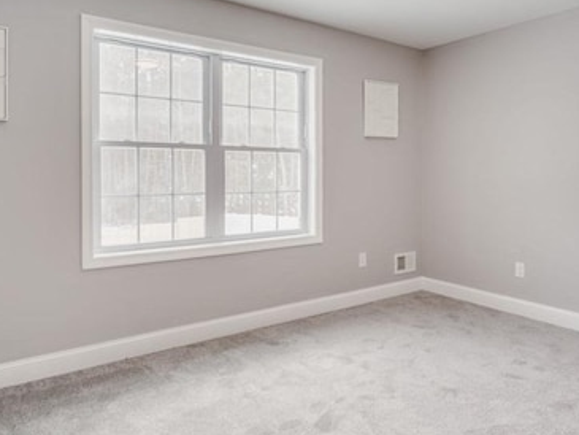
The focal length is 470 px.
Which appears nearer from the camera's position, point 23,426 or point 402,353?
point 23,426

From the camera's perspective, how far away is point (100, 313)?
10.6ft

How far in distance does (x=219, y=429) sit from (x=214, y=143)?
2.09 m

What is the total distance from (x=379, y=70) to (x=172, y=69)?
2087 mm

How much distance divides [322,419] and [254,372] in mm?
726

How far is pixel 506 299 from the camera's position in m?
4.19

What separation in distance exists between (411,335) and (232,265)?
1.49 m

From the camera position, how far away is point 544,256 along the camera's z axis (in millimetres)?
3899

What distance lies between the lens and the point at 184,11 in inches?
135

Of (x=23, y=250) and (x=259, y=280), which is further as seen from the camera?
(x=259, y=280)

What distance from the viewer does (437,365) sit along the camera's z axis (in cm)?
304

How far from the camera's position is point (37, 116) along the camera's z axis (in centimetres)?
294

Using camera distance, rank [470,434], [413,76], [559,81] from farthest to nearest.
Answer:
[413,76] > [559,81] > [470,434]

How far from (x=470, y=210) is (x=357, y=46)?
1.91 m

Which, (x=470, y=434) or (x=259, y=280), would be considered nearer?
(x=470, y=434)

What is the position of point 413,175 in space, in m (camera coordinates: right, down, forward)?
(1.32, -0.45, 4.92)

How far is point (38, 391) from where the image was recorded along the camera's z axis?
2.85 m

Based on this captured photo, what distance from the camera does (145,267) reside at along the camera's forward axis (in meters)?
3.37

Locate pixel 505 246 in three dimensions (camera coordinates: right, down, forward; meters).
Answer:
(1.98, 0.26, 4.21)

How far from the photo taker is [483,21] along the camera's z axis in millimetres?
3898

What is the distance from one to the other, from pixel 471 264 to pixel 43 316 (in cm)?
360

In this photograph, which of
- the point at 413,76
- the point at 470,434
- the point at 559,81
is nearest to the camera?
the point at 470,434

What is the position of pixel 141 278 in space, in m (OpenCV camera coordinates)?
(-1.01, 0.41, 3.36)
